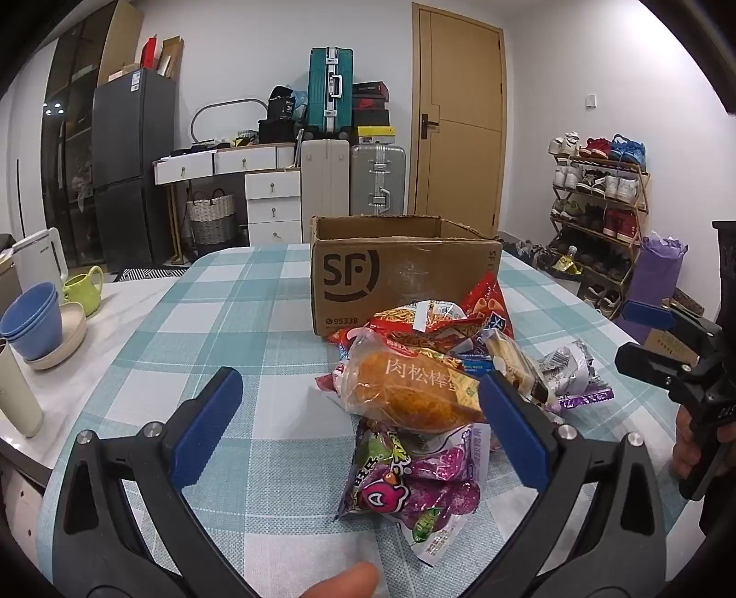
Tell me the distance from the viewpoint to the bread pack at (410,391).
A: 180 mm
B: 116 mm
A
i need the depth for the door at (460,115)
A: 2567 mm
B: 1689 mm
A
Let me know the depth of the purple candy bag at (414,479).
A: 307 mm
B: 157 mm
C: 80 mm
B
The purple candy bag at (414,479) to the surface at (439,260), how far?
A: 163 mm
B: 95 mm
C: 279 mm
C
